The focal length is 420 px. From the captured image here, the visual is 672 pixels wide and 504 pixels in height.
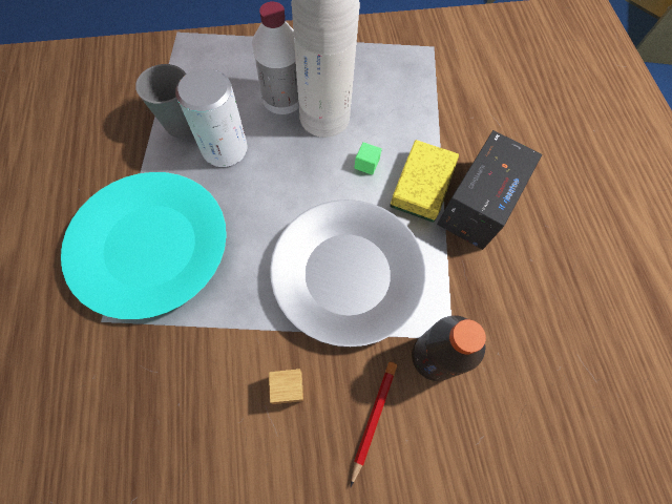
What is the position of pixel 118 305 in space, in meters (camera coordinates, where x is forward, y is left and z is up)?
(0.503, 0.262, -0.064)

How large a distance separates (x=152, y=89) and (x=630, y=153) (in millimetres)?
701

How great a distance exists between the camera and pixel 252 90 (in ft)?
2.143

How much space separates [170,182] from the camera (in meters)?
0.568

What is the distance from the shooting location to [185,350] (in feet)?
1.638

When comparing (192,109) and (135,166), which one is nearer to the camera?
(192,109)

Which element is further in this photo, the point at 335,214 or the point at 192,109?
the point at 335,214

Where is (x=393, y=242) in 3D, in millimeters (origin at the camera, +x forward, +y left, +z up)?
(548, -75, 13)

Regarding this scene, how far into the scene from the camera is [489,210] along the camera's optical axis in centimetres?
50.0

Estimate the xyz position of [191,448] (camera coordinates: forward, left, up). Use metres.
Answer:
(0.459, 0.158, -0.216)

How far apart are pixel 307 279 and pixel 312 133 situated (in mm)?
230

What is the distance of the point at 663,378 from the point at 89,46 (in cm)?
94.5

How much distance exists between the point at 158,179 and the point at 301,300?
26.0cm

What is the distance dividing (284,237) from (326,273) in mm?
70

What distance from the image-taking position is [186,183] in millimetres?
566

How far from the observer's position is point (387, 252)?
1.799ft

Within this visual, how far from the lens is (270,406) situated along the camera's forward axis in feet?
1.568

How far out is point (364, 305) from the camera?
523mm

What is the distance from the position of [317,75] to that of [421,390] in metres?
0.399

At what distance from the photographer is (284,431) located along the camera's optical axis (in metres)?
0.469

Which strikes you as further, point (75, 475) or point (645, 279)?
point (645, 279)
